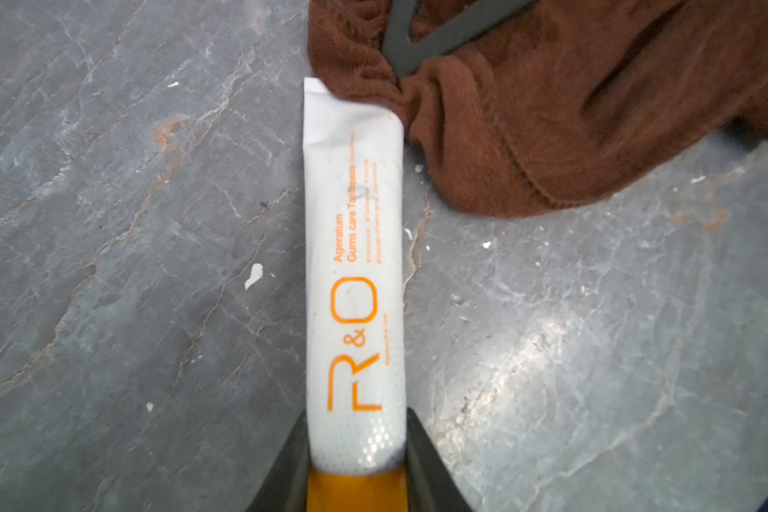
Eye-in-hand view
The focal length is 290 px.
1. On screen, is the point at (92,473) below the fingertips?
Yes.
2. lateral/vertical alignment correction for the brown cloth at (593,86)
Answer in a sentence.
Getting the TCP in line with the brown cloth at (593,86) takes 109 mm right and 95 mm up.
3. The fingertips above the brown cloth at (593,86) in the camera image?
No.
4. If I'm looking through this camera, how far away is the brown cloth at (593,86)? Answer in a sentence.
Looking through the camera, the brown cloth at (593,86) is about 131 mm away.
